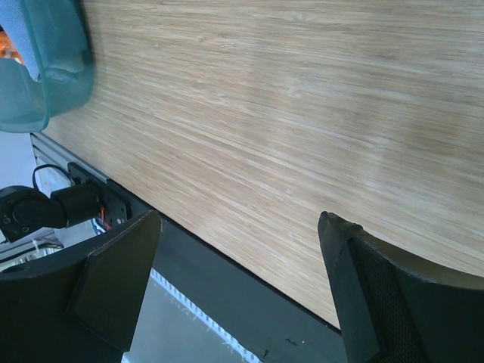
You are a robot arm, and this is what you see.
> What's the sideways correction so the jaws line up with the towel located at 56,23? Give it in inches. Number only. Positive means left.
+9
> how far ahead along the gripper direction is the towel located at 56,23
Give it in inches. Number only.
11
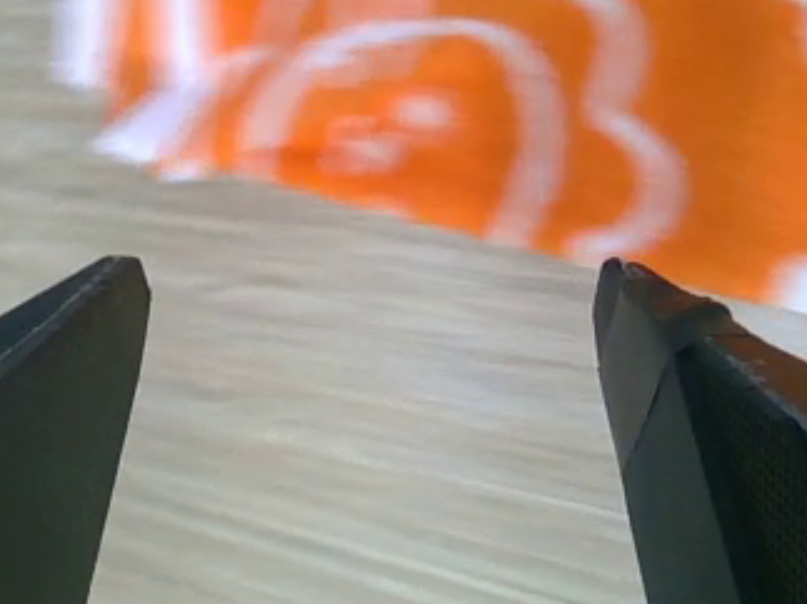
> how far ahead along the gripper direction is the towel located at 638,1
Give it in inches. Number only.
4
